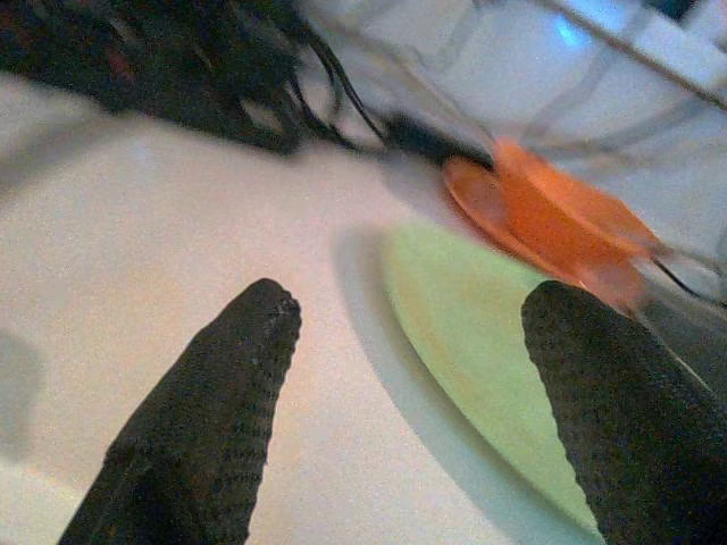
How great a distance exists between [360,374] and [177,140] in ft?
0.648

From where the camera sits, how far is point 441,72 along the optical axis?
54.8 cm

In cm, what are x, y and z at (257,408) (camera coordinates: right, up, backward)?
(-1.8, -2.2, -7.5)

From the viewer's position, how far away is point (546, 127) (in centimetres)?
55.1

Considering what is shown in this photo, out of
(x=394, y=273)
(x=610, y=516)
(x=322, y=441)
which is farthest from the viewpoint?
(x=394, y=273)

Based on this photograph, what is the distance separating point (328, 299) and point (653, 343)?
6.48 inches

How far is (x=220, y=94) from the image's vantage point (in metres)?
0.310

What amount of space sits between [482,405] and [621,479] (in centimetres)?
13.4

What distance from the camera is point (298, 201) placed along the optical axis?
29.8 centimetres

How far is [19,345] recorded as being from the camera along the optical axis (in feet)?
0.448

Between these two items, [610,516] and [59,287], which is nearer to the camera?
[610,516]

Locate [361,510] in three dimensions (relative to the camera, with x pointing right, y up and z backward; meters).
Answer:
(-0.001, -0.074, -0.143)

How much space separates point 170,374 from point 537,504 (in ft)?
0.520

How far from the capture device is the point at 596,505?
7.2cm

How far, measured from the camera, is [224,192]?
0.264m

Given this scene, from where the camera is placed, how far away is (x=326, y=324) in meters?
0.208

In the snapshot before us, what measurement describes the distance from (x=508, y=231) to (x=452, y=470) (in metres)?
0.272

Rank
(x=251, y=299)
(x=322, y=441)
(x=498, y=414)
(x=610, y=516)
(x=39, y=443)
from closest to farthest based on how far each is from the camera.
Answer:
(x=610, y=516) < (x=251, y=299) < (x=39, y=443) < (x=322, y=441) < (x=498, y=414)

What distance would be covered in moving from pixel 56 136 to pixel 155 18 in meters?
0.119

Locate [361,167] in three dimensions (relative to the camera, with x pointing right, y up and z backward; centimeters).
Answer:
(-0.4, 9.3, -41.0)

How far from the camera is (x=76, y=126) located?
24.7 centimetres

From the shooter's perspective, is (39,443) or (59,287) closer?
(39,443)

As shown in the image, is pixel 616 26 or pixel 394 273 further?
pixel 616 26
